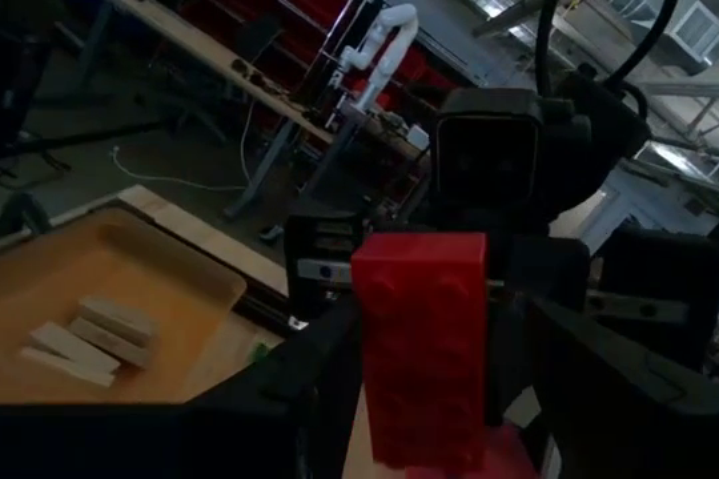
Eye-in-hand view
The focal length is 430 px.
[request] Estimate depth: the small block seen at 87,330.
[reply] Roughly 40.8 cm.
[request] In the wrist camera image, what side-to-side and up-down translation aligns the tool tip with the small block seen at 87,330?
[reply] Left by 31.8 cm, then down by 16.2 cm.
